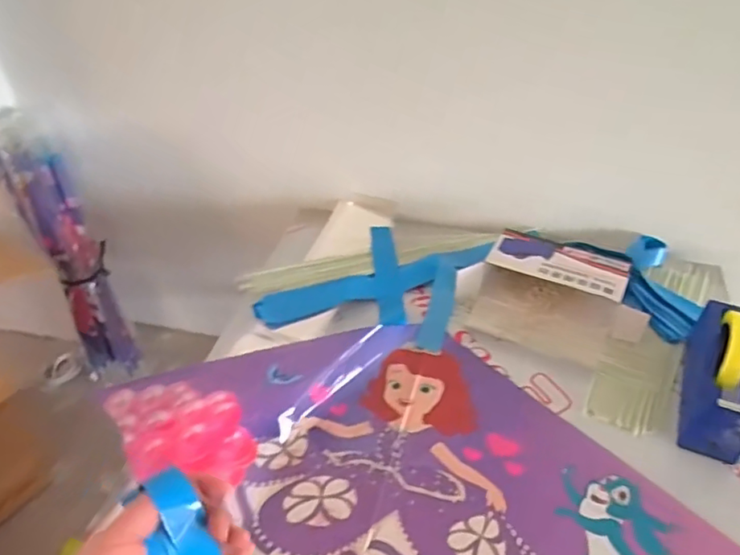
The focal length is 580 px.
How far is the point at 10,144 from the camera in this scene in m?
1.084

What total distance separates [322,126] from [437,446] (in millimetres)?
839

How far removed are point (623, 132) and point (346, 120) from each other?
0.658 metres

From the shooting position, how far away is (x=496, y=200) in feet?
4.793

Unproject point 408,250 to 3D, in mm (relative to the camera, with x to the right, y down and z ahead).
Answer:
(67, -47, 1009)

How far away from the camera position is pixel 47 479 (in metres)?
1.186

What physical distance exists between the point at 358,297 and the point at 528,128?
746 millimetres

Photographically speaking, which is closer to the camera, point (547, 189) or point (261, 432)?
point (261, 432)

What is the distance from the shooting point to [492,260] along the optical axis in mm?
929

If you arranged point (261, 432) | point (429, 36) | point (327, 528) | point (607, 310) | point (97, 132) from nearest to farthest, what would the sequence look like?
point (327, 528) → point (261, 432) → point (607, 310) → point (97, 132) → point (429, 36)

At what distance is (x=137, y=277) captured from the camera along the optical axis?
131.4 centimetres

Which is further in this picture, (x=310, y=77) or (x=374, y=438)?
(x=310, y=77)

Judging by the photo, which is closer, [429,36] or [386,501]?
[386,501]

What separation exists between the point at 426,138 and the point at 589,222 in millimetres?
448

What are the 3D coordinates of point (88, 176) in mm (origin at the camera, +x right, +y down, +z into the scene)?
(-589, -211, 1208)

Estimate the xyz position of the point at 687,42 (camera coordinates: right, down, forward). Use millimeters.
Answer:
(693, -514, 1263)

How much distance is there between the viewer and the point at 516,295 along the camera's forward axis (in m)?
0.953

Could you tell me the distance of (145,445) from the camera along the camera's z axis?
0.729 meters

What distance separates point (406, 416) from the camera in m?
0.791

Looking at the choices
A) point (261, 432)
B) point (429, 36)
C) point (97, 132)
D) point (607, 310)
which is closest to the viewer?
point (261, 432)

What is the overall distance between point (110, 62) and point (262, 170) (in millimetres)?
372

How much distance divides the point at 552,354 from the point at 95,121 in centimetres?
99.9

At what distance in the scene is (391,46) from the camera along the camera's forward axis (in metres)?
1.327
